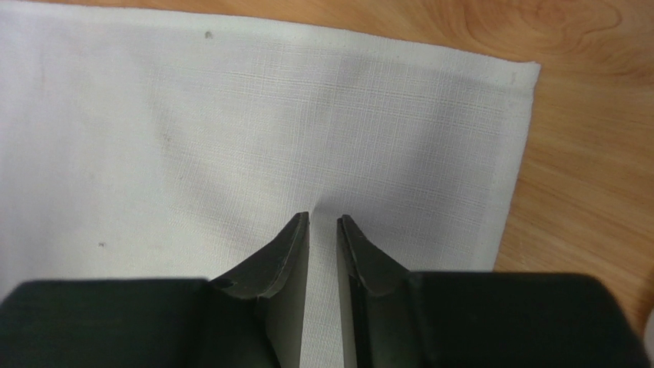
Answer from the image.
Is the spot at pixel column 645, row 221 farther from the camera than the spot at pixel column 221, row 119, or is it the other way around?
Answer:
The spot at pixel column 221, row 119.
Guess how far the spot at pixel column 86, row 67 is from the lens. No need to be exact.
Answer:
20 centimeters.
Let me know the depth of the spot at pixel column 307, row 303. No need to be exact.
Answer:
17 centimeters.
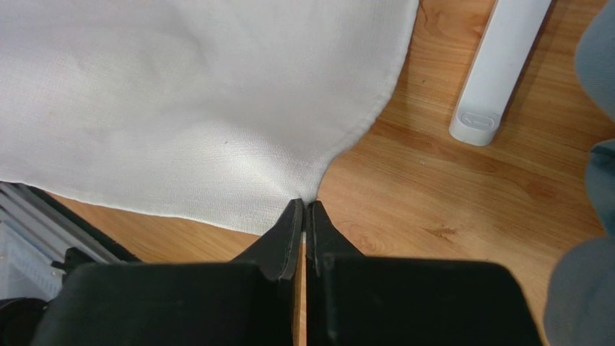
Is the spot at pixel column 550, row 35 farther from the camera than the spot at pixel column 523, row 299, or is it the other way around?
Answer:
The spot at pixel column 550, row 35.
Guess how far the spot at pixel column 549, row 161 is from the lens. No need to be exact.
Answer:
22 centimeters.
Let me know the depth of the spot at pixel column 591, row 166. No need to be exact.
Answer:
20 centimeters.
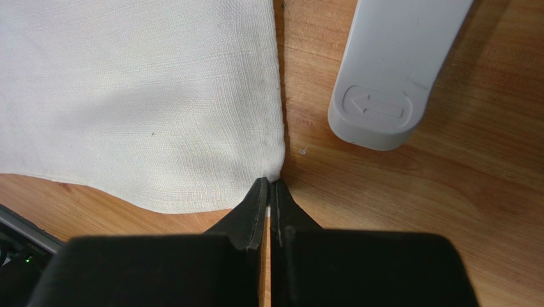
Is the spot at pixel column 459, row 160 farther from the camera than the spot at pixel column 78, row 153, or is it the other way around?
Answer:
The spot at pixel column 78, row 153.
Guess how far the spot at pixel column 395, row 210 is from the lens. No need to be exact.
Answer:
13 centimeters.
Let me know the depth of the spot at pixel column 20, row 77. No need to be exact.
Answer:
20 centimeters.
